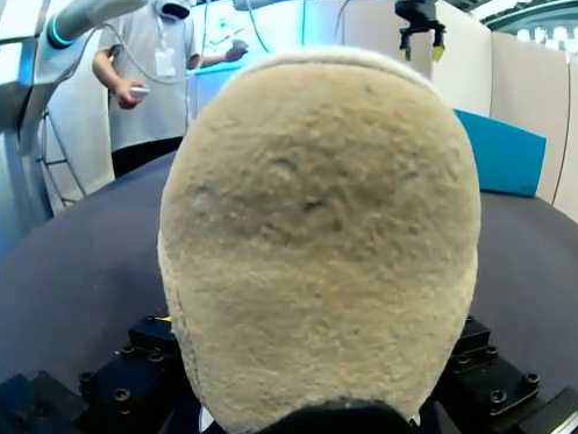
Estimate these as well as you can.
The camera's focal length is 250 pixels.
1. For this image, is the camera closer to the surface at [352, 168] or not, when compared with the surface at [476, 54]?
yes
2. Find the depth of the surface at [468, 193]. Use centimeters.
about 4.3 centimeters
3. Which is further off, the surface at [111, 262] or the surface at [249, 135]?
the surface at [111, 262]
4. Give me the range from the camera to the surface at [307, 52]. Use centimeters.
about 4.3 centimeters
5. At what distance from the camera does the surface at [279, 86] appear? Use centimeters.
about 4.1 centimeters
